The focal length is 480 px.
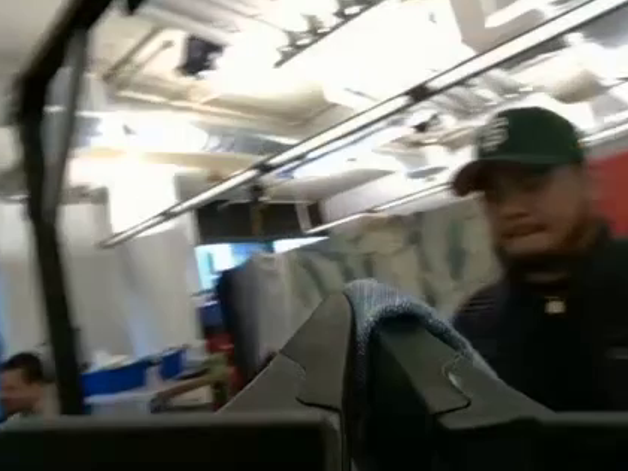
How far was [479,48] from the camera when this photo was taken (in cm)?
262.7

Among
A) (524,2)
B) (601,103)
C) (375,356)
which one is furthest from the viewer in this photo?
(601,103)

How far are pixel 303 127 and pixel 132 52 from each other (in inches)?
51.78

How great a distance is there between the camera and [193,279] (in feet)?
13.43

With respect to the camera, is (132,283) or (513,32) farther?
(132,283)

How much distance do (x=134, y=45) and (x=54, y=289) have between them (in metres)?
2.31

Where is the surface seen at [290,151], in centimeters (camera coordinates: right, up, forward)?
(-17.5, 60.5, 347.4)

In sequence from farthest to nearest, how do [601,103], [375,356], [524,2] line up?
1. [601,103]
2. [524,2]
3. [375,356]

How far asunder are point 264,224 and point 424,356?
439.5 cm

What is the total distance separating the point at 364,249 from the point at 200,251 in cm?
230.8

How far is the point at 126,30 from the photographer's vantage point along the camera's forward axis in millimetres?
2528

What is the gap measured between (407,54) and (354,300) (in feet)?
10.08

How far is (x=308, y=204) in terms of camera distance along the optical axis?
4641mm

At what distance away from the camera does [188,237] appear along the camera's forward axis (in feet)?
13.67

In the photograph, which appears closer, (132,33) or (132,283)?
(132,33)

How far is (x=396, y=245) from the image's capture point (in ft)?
6.81

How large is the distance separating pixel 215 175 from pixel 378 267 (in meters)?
2.29

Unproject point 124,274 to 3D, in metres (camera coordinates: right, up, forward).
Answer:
(-1.536, -0.321, 3.887)

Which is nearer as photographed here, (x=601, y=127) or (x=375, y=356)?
(x=375, y=356)

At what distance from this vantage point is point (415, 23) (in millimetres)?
2668

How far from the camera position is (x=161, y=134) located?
3.29 metres

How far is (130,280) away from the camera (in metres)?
3.90

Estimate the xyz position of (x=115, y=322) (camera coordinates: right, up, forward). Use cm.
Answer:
(-156.4, -68.8, 377.6)
